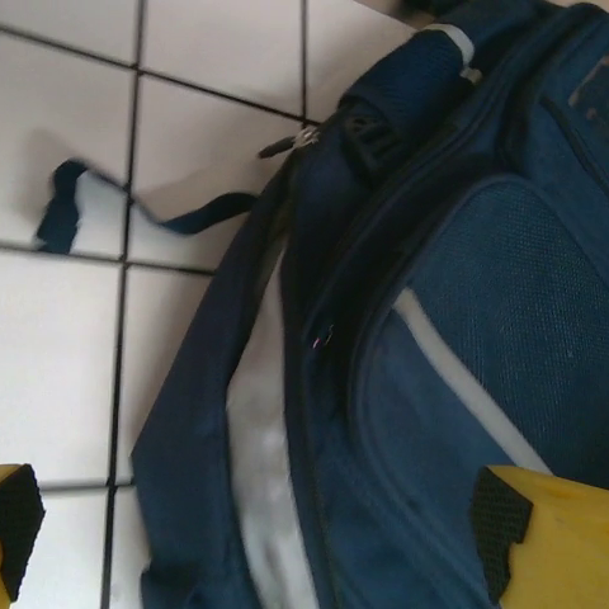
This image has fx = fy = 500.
Query: If you cut the picture in two and binned the half with the part of the student bag located at <453, 330>, which half, left or right, did you bin?
Result: Right
Query: If the arm reached for the image centre instead of the loose navy strap located at <62, 213>, which way would it need to shift to reach the loose navy strap located at <62, 213>, left or right?
Result: Left
